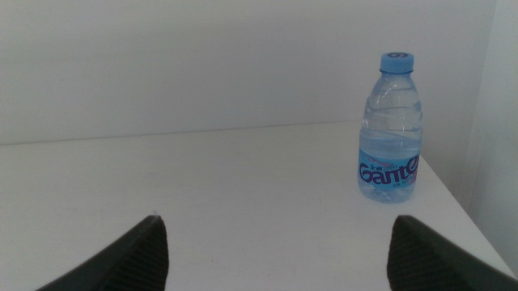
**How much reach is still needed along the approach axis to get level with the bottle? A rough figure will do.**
263 millimeters

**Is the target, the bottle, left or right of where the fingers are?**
right

